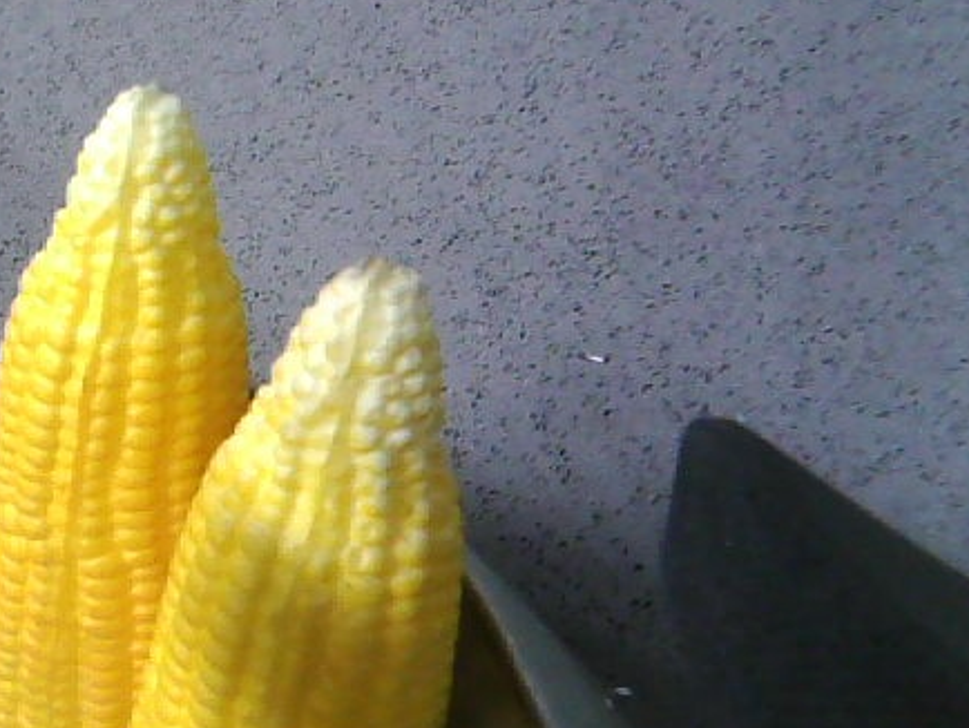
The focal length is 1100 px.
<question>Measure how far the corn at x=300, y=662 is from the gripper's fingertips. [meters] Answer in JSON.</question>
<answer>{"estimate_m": 0.038}</answer>
